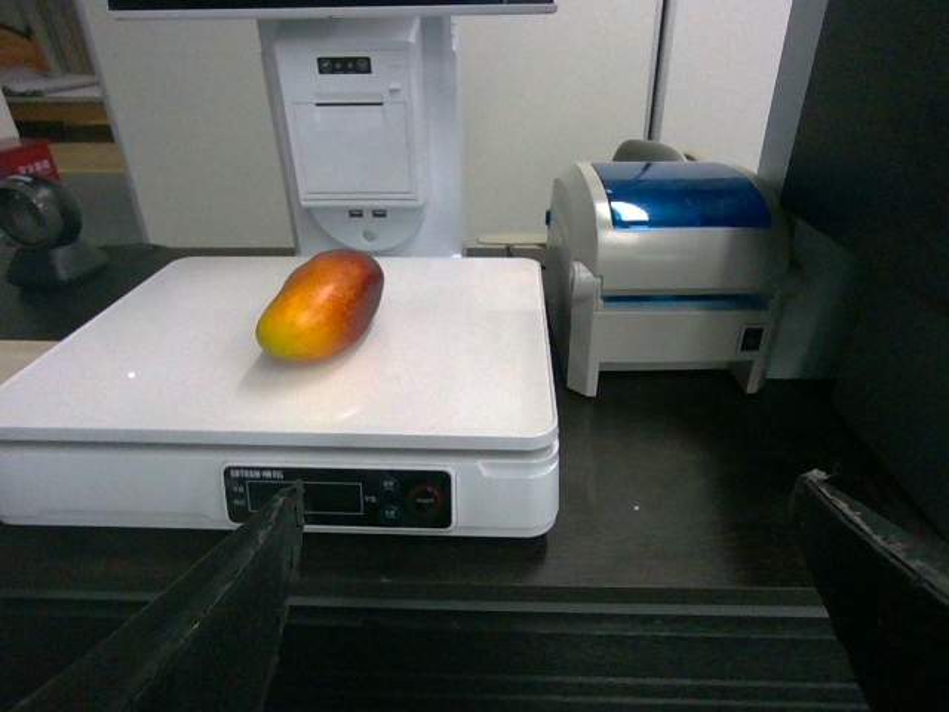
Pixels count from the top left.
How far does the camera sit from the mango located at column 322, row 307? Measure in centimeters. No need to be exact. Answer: 38
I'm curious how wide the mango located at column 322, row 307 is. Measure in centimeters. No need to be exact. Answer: 6
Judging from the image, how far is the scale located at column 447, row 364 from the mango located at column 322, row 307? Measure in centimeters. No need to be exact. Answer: 9
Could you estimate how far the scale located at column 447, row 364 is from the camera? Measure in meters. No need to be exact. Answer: 0.40
